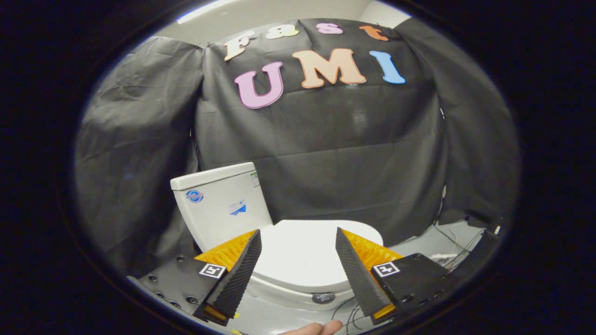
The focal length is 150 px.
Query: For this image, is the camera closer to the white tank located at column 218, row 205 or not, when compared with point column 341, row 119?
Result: Yes
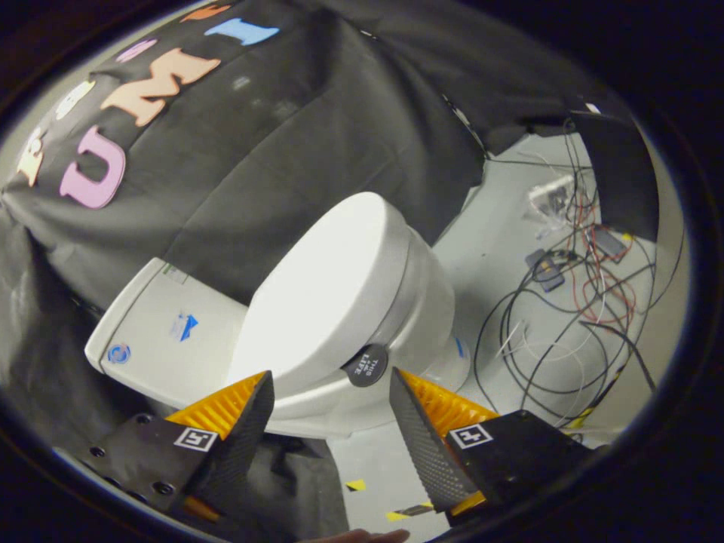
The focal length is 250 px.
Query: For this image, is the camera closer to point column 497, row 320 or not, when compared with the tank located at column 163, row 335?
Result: No
